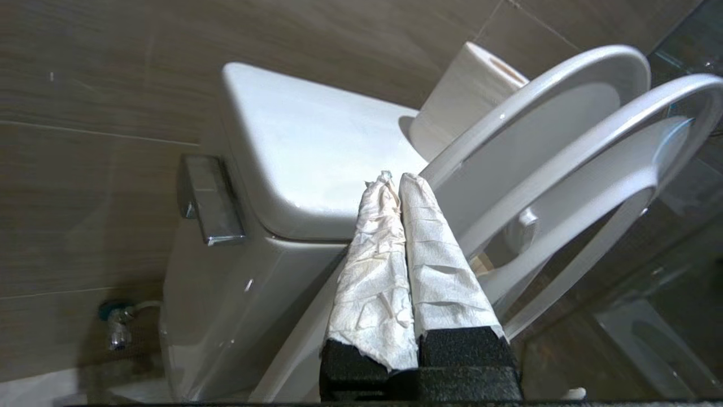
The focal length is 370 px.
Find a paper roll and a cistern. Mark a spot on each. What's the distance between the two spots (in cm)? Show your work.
Paper roll: pixel (463, 95), depth ≈ 31.8 cm
Cistern: pixel (305, 147), depth ≈ 26.9 cm
Gap across the image ≈ 14.1 cm
Depth gap = 31.8 - 26.9 = 4.9 cm
Straight-line distance = √(gap across the image² + depth gap²) = √(14.1² + 4.9²) = 14.9 cm
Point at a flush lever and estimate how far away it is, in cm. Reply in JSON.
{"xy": [205, 198], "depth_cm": 24.6}
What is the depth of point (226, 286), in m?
0.279
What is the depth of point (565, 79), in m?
0.224
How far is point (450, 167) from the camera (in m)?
0.209
